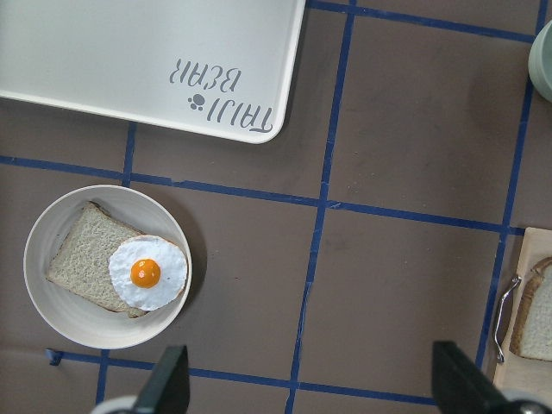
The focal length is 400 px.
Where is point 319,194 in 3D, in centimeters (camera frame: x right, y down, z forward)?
(5.2, -1.6, 50.1)

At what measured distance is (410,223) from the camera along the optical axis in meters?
0.506

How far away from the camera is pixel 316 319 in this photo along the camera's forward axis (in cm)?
51.3

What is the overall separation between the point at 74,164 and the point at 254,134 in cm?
22.4

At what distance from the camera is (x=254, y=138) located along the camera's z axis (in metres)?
0.489

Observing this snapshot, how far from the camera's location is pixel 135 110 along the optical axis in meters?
0.487

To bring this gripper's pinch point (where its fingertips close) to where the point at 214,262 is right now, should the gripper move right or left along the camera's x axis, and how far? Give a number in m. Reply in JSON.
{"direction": "left", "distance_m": 0.092}

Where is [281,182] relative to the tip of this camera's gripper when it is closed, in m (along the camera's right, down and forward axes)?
(-0.007, -0.088, 0.339)

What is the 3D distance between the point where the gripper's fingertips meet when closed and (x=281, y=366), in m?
0.386

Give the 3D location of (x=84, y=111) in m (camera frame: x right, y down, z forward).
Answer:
(-0.233, -0.115, 0.483)

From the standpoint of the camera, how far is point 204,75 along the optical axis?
486mm

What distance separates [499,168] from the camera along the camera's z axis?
0.503 meters

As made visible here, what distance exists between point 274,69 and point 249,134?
3.33 inches

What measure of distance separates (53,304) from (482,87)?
592 mm

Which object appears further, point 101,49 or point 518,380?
point 518,380

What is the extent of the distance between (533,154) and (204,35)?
0.433 meters

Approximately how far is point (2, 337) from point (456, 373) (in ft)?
1.879

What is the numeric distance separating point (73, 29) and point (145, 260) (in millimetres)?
290

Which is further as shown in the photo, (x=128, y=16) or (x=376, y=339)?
(x=376, y=339)

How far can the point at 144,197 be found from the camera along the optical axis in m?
0.470

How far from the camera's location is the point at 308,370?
518 millimetres

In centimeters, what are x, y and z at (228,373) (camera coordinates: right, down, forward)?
(-6.4, 21.6, 51.8)

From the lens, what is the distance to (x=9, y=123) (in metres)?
0.487

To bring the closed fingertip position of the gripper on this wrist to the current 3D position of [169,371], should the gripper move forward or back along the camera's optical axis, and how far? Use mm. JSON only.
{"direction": "back", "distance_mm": 35}

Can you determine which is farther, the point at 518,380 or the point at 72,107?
the point at 518,380
